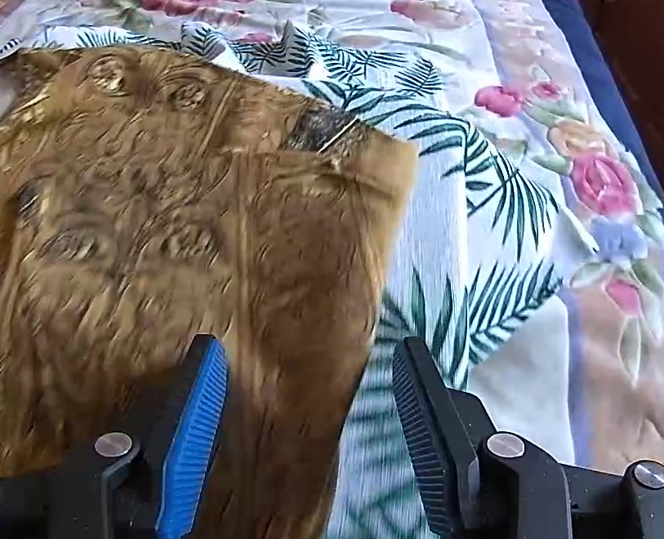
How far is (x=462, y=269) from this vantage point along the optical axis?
174 millimetres

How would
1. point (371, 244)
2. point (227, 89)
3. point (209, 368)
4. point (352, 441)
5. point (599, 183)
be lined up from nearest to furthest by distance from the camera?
1. point (209, 368)
2. point (352, 441)
3. point (371, 244)
4. point (227, 89)
5. point (599, 183)

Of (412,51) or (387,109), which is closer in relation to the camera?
(387,109)

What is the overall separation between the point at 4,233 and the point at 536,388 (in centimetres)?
41.8

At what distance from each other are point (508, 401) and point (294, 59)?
48.8 centimetres

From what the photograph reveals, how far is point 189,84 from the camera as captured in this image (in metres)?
0.22

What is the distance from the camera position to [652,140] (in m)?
1.23

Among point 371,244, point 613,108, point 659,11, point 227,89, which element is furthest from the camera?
point 659,11

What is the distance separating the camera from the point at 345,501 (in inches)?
5.10

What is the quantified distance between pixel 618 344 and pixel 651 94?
1.18 metres

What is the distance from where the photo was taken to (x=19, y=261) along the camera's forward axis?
160 mm

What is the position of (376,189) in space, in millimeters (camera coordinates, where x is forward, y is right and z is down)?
(179, 16, -28)

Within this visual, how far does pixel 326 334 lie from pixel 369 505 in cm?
5.1

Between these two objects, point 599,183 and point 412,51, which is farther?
point 412,51

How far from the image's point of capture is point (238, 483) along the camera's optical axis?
0.391 ft

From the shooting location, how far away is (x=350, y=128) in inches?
7.98

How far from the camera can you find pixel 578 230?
0.53 metres

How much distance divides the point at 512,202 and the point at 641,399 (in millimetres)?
290

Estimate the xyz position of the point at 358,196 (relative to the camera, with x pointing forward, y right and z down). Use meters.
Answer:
(0.177, 0.009, -0.025)

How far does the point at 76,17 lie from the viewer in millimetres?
799

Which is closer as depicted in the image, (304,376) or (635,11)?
(304,376)

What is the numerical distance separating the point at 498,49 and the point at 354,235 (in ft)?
2.42

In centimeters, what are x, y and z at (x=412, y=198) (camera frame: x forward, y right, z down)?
(18.4, 3.0, -2.6)
